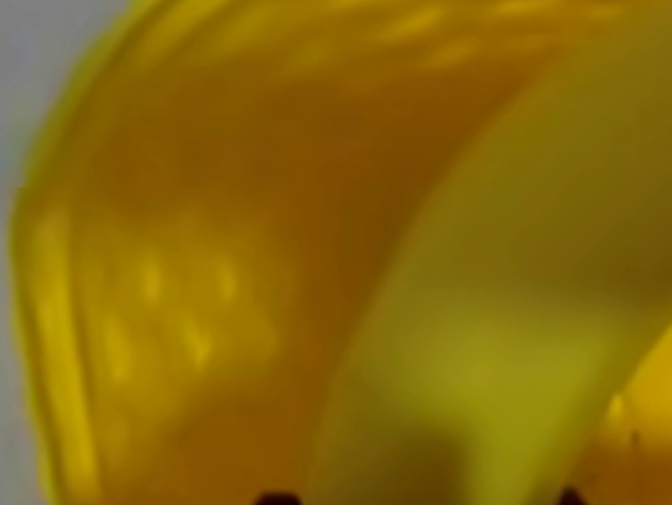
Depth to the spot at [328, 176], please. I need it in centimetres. 24.0 centimetres.
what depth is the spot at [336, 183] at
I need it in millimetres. 241 millimetres.
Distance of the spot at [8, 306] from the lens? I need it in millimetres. 320 millimetres.
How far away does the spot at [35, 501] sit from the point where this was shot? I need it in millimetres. 312 millimetres.
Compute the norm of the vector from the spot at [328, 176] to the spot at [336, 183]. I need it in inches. 0.1 inches.
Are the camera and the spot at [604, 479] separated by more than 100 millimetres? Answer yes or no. Yes.
